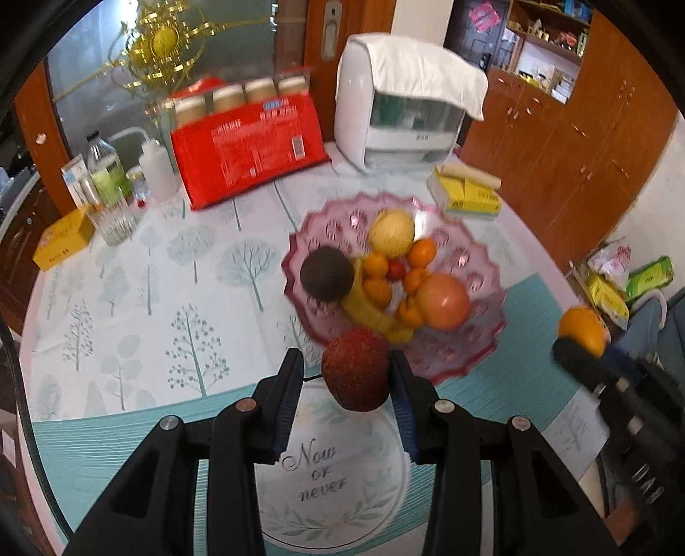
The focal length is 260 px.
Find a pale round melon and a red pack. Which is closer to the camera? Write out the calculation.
Pale round melon: pixel (392, 233), depth ≈ 31.3 cm
Red pack: pixel (253, 150), depth ≈ 39.3 cm
Compare the depths: 31.3 < 39.3
Closer to the camera: pale round melon
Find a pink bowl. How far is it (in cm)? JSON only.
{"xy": [484, 342], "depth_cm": 25.4}
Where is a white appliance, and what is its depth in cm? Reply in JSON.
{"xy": [403, 124], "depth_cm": 42.9}
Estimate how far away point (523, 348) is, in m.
0.326
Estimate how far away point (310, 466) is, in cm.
23.0
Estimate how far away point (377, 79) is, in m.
0.308
